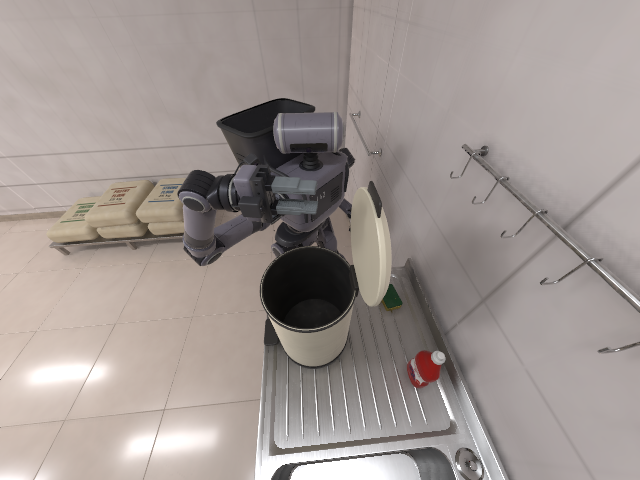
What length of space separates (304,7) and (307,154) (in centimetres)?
145.0

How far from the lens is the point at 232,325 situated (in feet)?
5.773

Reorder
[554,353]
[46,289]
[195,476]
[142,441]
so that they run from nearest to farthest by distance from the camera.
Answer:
[554,353]
[195,476]
[142,441]
[46,289]

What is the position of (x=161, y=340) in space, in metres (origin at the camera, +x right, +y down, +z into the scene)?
(-1.199, 0.760, 1.697)

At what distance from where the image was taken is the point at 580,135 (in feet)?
1.133

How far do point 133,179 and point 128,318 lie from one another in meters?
1.478

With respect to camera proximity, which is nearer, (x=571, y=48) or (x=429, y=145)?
(x=571, y=48)

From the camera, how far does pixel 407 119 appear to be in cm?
90.6

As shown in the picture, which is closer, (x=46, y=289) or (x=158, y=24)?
(x=158, y=24)

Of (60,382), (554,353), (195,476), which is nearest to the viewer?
(554,353)

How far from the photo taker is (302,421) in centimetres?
66.0

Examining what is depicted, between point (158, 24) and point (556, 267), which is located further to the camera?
point (158, 24)

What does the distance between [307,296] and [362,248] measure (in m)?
0.462

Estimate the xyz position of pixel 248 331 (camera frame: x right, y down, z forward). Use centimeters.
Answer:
(-55.0, 70.4, 172.5)

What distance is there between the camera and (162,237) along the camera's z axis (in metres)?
2.192

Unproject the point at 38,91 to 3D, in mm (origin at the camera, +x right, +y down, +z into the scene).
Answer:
(-2232, -1177, 1778)

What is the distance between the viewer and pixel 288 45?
5.580ft

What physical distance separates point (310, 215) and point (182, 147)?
77.37 inches

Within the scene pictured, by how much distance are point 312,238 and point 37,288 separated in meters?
2.657

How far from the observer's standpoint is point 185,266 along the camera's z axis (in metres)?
2.150

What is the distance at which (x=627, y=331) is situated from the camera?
31.0 centimetres

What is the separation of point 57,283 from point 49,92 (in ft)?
5.309

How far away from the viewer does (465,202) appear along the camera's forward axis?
61.0 cm
